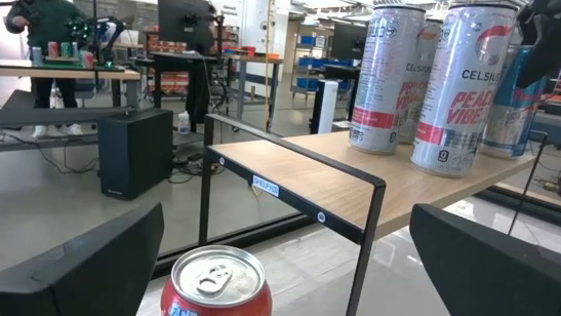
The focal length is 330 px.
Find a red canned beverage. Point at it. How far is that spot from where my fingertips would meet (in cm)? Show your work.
Where the fingertips would meet: at (289, 217), depth ≈ 11.0 cm
Red canned beverage: at (215, 305), depth ≈ 16.9 cm
Forward = object depth − fingertip depth = 16.9 − 11.0 = 5.9 cm
Right of the fingertips ≈ -3.2 cm
Down from the fingertips ≈ 5.5 cm
Total distance = √(forward² + right² + down²) = √(5.9² + (-3.2)² + 5.5²) = 8.7 cm
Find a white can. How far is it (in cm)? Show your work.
Pixel: (477, 28)
Edges: (439, 175), (483, 4)
Span in pixels = √((483 − 439)² + (175 − 4)²) = 177 px
Real span ≈ 15.7 cm
Depth = focal length × real span / span in pixels = 330 × 15.7 / 177 = 29.3 cm
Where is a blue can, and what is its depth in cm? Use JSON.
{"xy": [514, 106], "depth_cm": 40.5}
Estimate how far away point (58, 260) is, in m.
0.066
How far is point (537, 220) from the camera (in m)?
0.633
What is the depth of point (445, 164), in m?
0.326
